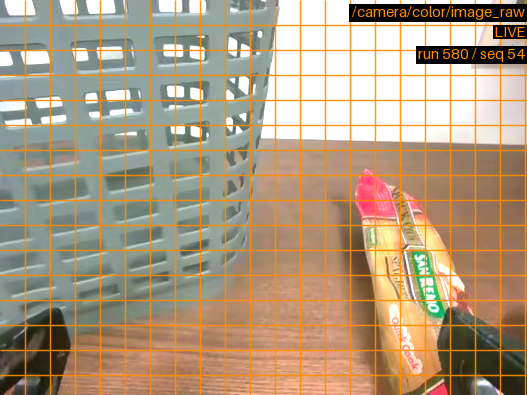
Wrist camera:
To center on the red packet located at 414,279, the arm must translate right.
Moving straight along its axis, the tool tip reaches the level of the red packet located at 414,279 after 6.3 inches.
